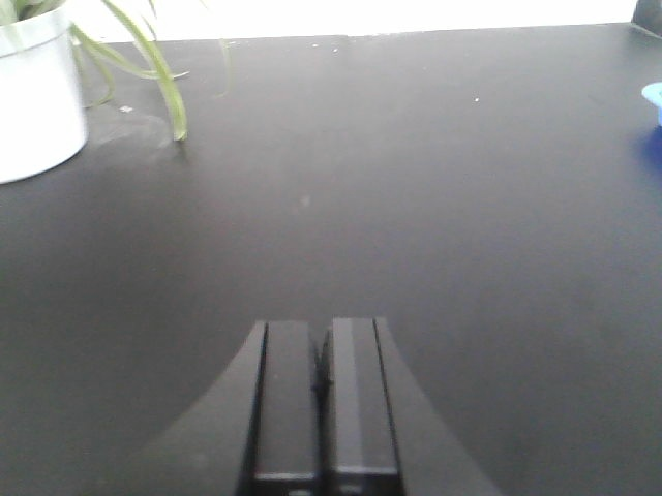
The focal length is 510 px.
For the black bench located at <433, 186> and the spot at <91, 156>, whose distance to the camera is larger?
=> The spot at <91, 156>.
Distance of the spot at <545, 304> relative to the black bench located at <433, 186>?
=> 14.5 centimetres.
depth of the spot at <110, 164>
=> 47.4 centimetres.
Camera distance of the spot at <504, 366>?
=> 27.5 centimetres.
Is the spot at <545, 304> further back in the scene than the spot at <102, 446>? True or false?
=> True.
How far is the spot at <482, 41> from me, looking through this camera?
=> 73.6 centimetres.
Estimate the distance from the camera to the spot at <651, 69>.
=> 62.3 centimetres.
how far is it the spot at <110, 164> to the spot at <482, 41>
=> 54.6 centimetres.
